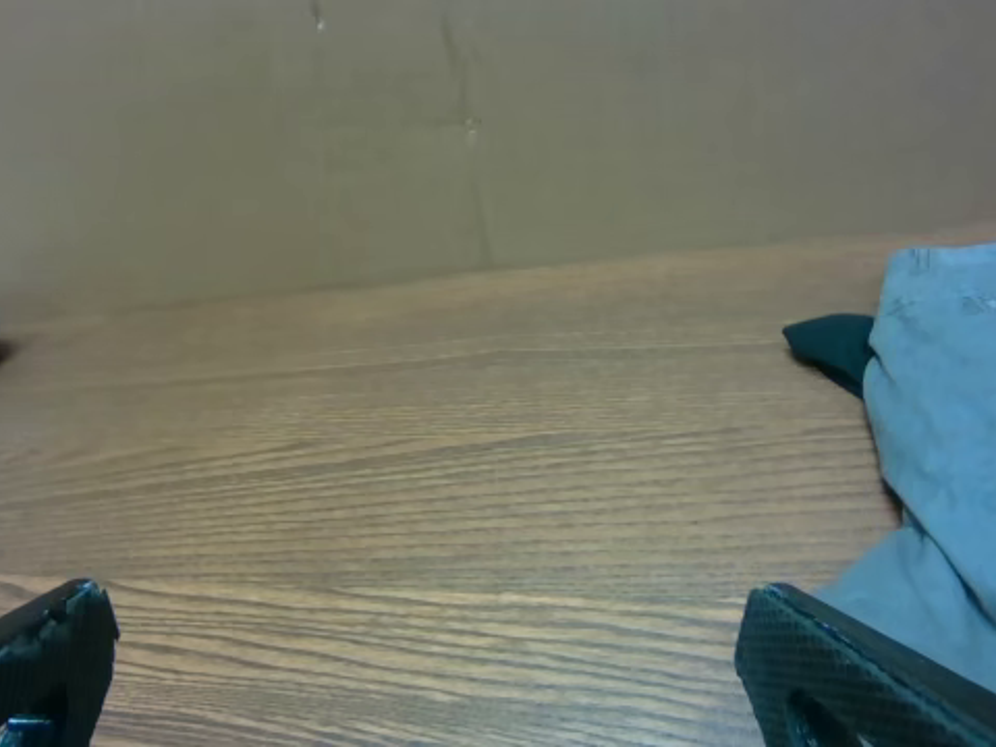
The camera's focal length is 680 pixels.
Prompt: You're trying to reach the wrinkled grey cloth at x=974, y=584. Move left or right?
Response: Right

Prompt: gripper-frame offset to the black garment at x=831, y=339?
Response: 240 millimetres right, 78 millimetres down and 301 millimetres forward

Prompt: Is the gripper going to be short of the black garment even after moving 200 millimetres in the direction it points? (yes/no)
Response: Yes

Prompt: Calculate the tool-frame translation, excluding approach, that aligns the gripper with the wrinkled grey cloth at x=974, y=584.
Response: 201 millimetres right and 102 millimetres down

